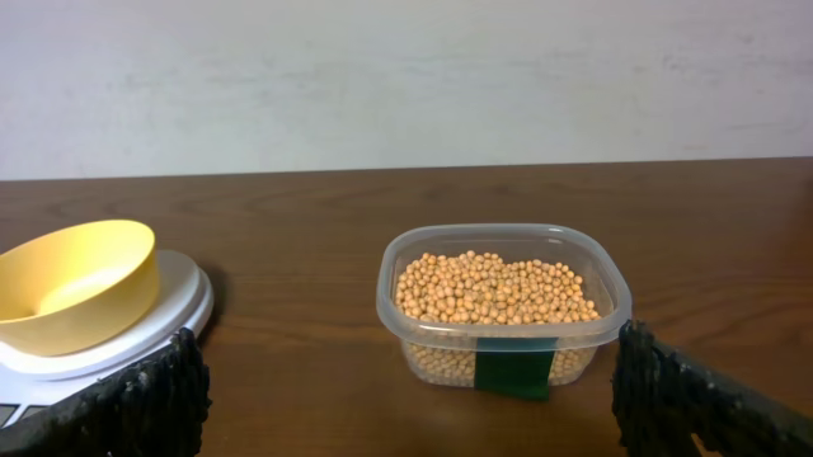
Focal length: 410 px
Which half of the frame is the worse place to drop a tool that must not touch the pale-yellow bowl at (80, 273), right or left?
left
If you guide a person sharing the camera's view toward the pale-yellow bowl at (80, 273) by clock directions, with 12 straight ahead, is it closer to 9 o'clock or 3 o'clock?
9 o'clock
